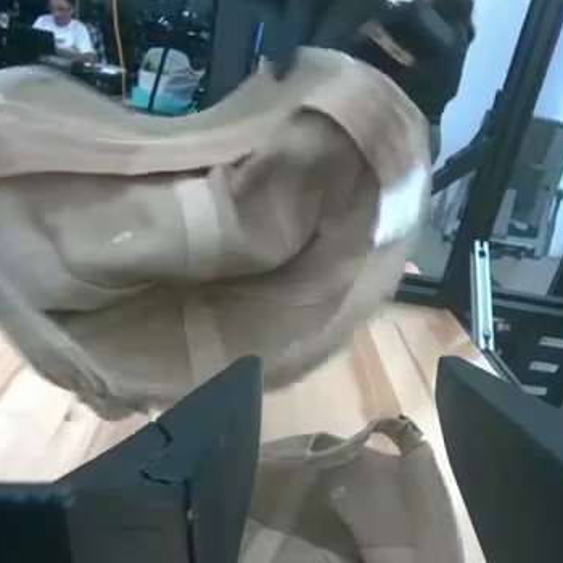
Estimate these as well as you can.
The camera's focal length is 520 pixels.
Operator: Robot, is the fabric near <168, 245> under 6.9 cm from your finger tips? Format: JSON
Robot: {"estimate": false}
